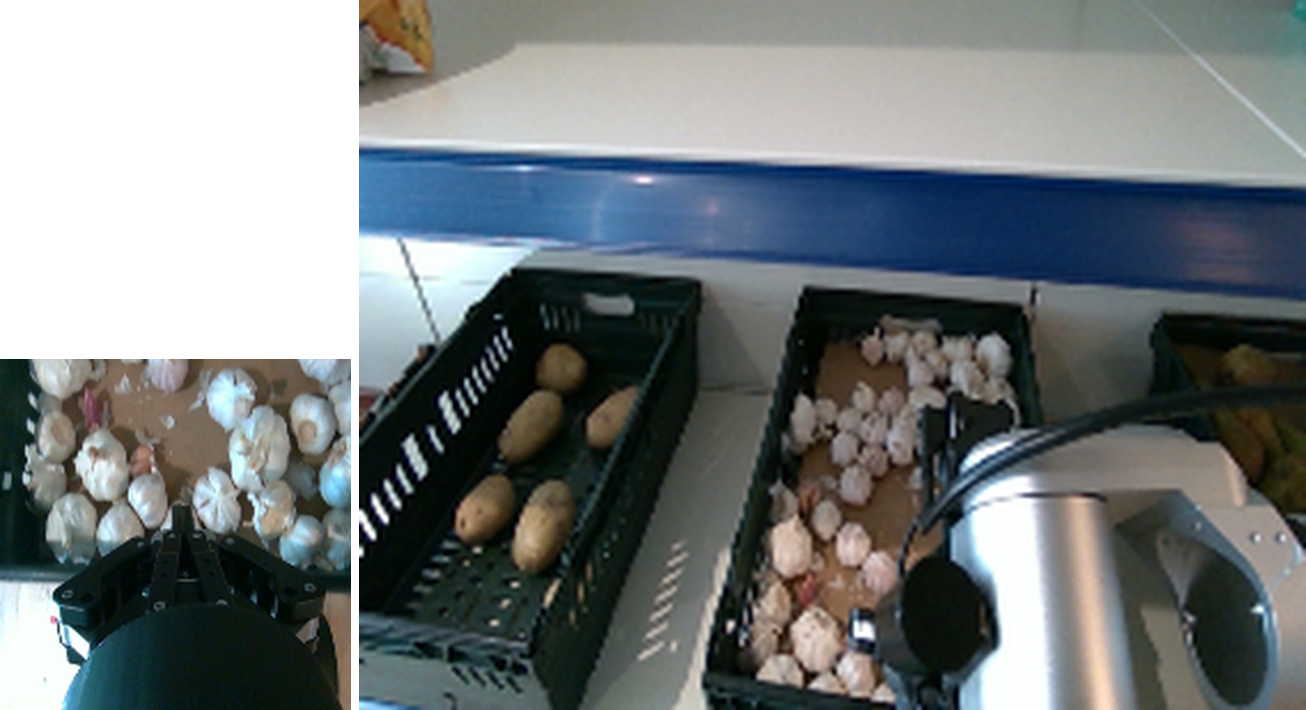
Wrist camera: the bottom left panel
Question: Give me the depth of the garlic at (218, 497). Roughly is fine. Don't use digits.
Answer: twenty-eight centimetres

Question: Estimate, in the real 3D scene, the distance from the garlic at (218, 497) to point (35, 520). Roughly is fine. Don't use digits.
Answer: eighteen centimetres

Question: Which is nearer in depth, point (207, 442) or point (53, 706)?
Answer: point (207, 442)

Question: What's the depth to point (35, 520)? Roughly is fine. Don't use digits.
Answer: thirty-one centimetres

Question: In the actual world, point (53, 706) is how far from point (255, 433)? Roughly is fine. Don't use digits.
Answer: eighty centimetres

